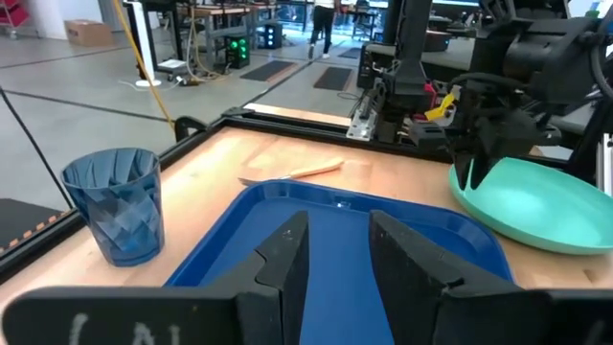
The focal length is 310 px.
[request] Estimate where the blue cup is relative to the camera in 3D, returning x, y, z in cm with axes x right, y down, z forward.
[reply] (-23.4, -0.2, 34.0)
